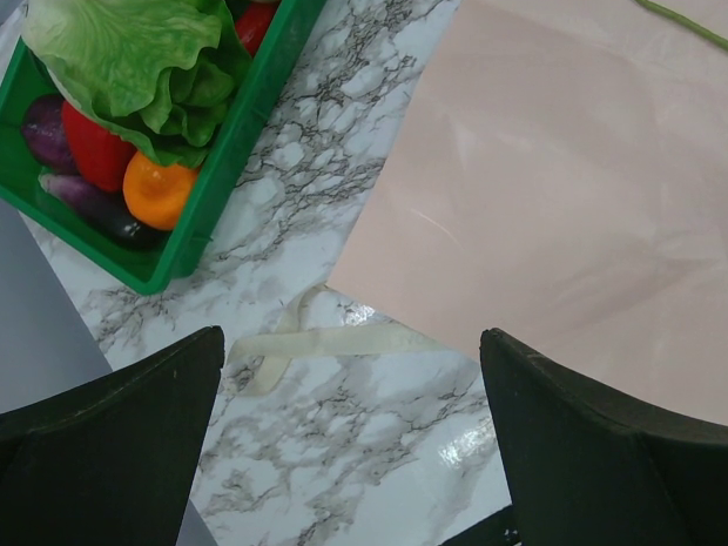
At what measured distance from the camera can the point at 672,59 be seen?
341 millimetres

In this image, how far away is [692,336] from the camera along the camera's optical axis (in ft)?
1.113

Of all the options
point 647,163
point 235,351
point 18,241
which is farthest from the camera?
point 18,241

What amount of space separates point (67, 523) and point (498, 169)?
14.31 inches

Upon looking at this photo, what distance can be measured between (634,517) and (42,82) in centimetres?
56.8

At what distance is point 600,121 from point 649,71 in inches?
1.95

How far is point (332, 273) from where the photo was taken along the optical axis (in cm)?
41.4

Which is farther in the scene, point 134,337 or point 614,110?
point 134,337

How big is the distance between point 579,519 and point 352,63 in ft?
1.331

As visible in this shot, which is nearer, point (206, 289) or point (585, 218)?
point (585, 218)

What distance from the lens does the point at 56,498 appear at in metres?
0.071

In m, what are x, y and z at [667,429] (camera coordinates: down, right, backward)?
(0.023, 0.046, -0.067)

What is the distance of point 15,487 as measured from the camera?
6.3 cm

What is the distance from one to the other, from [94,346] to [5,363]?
7.8 cm

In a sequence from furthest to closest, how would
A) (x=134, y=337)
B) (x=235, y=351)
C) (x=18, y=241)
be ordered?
(x=18, y=241) > (x=134, y=337) > (x=235, y=351)

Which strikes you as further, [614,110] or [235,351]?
[235,351]

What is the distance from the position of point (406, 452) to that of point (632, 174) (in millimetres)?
292

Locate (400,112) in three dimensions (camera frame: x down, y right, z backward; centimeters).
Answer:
(-13.9, 3.2, -39.9)

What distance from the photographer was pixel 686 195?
339mm

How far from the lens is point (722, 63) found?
33.2 centimetres

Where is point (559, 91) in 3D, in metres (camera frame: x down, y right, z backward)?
(-0.144, 0.155, -0.362)

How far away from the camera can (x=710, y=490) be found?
0.052 metres

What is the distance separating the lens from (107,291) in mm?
484
